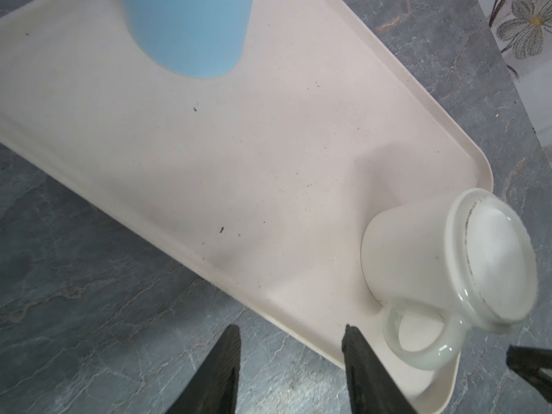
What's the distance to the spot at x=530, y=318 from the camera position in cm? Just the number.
25.4
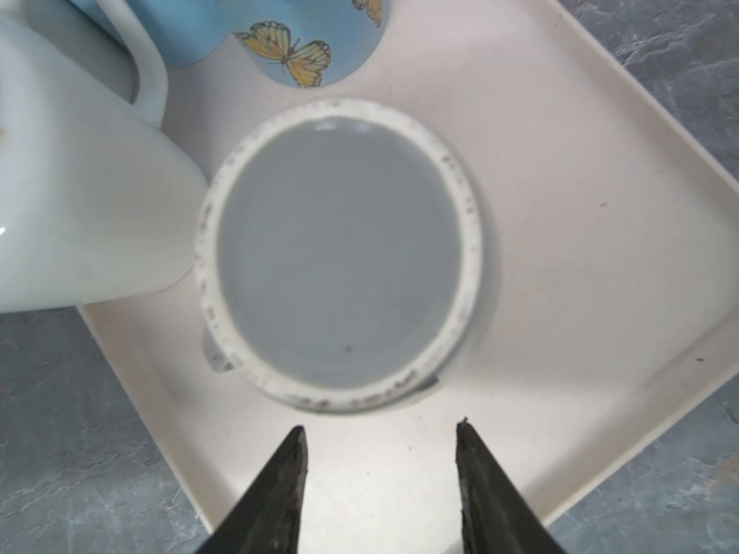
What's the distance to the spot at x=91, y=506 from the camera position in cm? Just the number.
17.5
